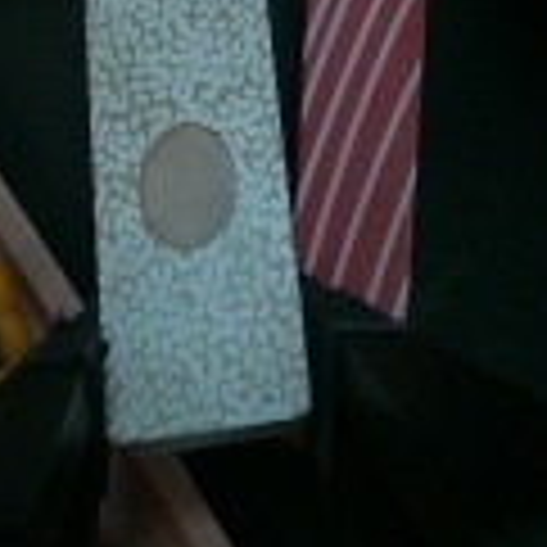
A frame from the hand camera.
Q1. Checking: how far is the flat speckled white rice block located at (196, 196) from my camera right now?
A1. Roughly 12.6 cm

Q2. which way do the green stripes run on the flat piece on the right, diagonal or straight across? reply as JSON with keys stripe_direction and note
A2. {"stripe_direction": "diagonal", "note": "the stripes are pale on a red piece, not green"}

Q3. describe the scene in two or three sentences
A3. A flat, pale speckled block with a beige oval on its face sits between dark gripper fingers, with a red, pale-striped piece to its right. The background is very dark. A tan-pink strip runs diagonally at the lower left, with a bit of something yellow at the left edge.

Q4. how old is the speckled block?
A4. Can't tell its age from a photo.

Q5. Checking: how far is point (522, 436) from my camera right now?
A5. Roughly 9.0 cm

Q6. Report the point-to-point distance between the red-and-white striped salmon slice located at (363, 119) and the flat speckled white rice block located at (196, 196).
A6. Roughly 4.3 cm

